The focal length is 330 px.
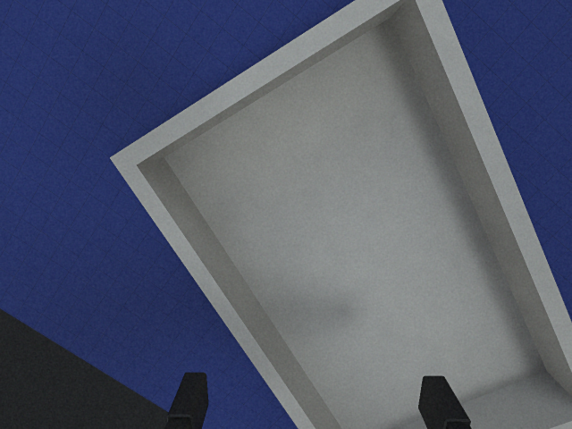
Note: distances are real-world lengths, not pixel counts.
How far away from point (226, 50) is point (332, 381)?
0.185 meters

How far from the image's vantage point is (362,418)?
0.199 m

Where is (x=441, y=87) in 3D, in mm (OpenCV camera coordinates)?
(61, -50, 128)

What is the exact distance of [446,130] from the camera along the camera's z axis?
14.6 cm

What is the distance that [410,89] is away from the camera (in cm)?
14.8

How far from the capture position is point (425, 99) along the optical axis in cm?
14.9

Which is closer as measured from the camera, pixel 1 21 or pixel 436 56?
pixel 436 56

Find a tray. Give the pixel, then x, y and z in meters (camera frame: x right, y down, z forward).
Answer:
(364, 228), at (0.039, 0.007, 0.167)

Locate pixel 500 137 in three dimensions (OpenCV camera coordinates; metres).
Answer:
(0.100, -0.036, 0.155)

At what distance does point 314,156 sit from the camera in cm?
15.8

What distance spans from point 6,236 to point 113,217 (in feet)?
0.206

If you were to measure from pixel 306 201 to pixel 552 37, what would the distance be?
5.04 inches

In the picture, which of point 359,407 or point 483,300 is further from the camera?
point 359,407

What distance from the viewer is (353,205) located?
164 mm

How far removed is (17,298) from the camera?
191 mm

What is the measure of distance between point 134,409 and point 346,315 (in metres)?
1.551

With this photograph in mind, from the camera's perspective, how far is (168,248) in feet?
0.584

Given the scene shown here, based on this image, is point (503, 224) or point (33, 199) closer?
point (503, 224)
